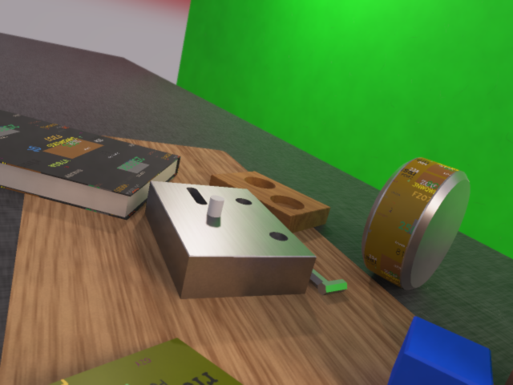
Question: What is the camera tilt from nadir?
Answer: Roughly 72°.

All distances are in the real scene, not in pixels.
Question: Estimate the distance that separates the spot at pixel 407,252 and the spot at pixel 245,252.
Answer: Roughly 97mm.

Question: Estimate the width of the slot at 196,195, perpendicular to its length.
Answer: Roughly 8mm.

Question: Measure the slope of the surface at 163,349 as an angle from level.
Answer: Roughly 13°.

